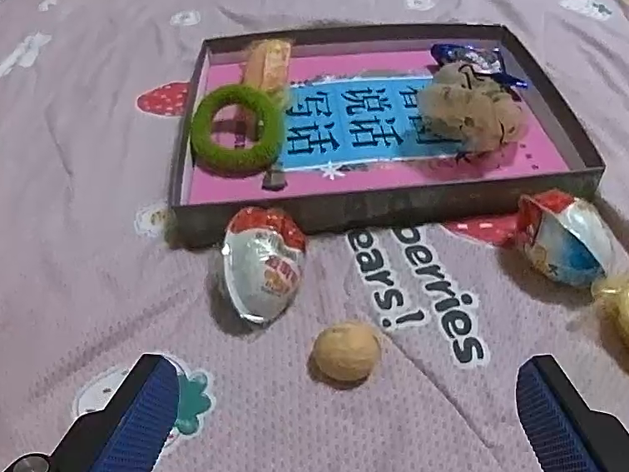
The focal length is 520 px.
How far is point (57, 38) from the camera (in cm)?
52.6
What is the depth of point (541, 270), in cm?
29.3
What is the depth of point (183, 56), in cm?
49.2
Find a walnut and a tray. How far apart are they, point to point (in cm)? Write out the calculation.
Walnut: pixel (346, 355), depth ≈ 25.0 cm
Tray: pixel (560, 118), depth ≈ 40.3 cm
Gap in the image plane ≈ 23.5 cm
Depth gap = 40.3 − 25.0 = 15.3 cm
Straight-line distance = √(gap in the image plane² + depth gap²) = √(23.5² + 15.3²) = 28.0 cm
